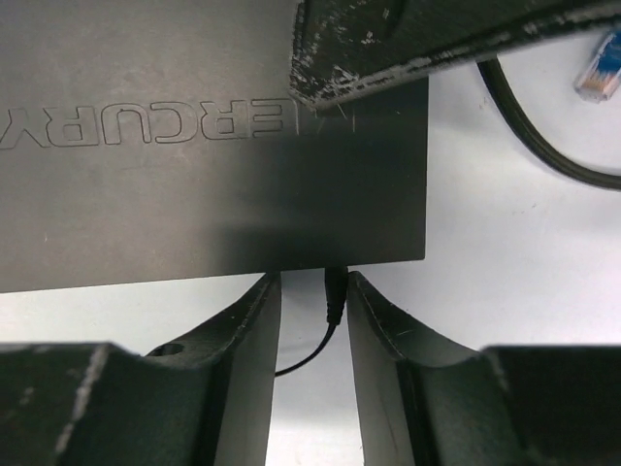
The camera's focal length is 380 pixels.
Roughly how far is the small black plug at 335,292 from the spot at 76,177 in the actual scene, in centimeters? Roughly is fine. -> 10
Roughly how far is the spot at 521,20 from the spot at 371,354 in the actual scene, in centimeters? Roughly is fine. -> 6
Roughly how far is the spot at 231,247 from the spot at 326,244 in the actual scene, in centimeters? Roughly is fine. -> 3
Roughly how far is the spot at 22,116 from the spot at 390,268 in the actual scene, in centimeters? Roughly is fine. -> 14
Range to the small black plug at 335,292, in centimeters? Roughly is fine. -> 15
